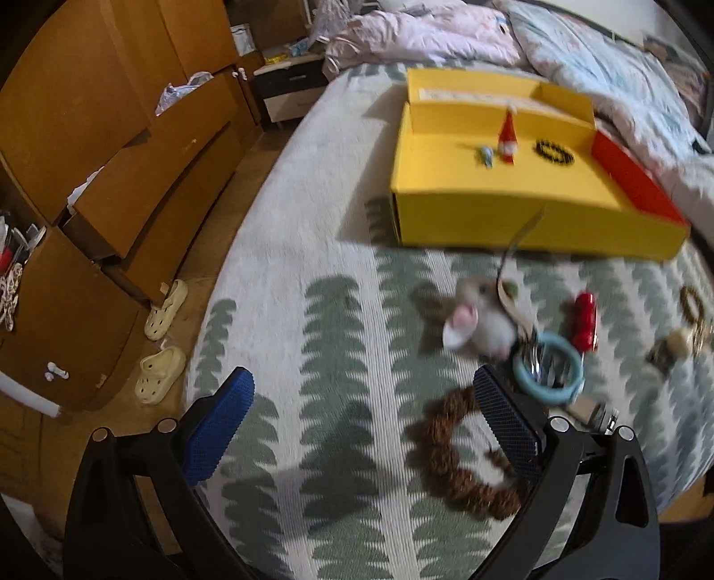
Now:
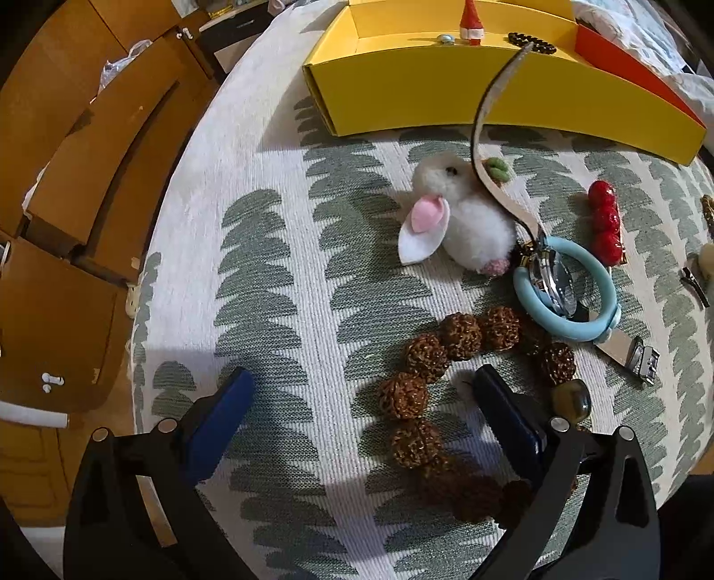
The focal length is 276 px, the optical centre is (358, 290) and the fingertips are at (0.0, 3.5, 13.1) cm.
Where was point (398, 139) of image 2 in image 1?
[443, 250]
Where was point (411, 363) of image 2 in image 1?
[445, 410]
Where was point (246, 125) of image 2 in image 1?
[323, 210]
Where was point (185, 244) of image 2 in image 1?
[266, 301]
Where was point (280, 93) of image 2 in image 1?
[351, 187]
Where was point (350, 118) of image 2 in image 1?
[415, 233]
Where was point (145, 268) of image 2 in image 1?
[212, 308]
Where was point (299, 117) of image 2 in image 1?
[369, 215]
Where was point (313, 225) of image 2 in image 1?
[381, 311]
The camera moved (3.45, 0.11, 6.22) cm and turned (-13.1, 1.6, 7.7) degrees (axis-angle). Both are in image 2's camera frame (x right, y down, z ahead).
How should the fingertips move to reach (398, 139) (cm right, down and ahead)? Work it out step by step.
Match in image 1: (443, 250)
Lens distortion: too large to triangulate
Estimated depth: about 15.6 cm
Right of the camera: about 2.5 cm
Down from the camera: about -9.6 cm
Offset = (right, down, depth) - fingertips = (2.5, -9.6, 15.6) - (0.0, 3.5, 13.1) = (2.5, -13.1, 2.5) cm
If I closed now, would that point be between the fingertips? no
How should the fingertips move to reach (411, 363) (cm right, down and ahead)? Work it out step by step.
Match in image 1: (445, 410)
Lens distortion: too large to triangulate
Estimated depth: about 9.9 cm
Right of the camera = (x - centre x) * depth / focal length = (411 - 358) * 9.9 / 276 = 1.9 cm
Down from the camera = (y - centre y) * depth / focal length = (363 - 290) * 9.9 / 276 = 2.6 cm
Offset = (right, down, depth) - fingertips = (1.9, 2.6, 9.9) - (0.0, 3.5, 13.1) = (1.9, -0.9, -3.2) cm
If I closed now, would that point be between the fingertips? maybe
